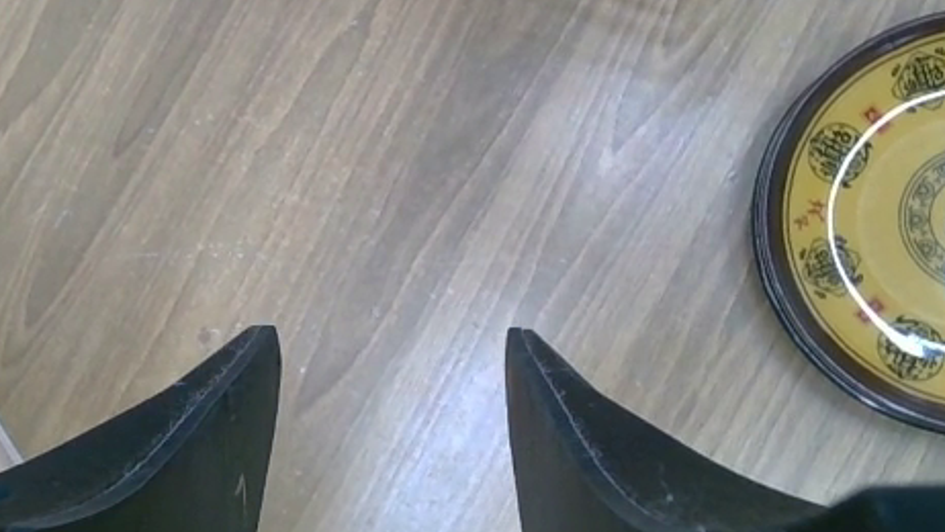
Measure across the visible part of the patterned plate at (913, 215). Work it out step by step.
Actual span ≈ 14.4 cm
Edge pixels: (913, 23), (913, 422)
Span in the image = 422 − 23 = 399 px
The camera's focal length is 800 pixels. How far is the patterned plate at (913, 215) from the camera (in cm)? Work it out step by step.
Depth = focal length × actual span / span in the image = 800 × 14.4 / 399 = 28.9 cm
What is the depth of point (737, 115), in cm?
32.4
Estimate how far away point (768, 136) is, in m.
0.320
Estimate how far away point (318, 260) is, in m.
0.361
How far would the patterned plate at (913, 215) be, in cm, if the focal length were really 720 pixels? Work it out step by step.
Depth = focal length × actual span / span in the image = 720 × 14.4 / 399 = 26.0 cm
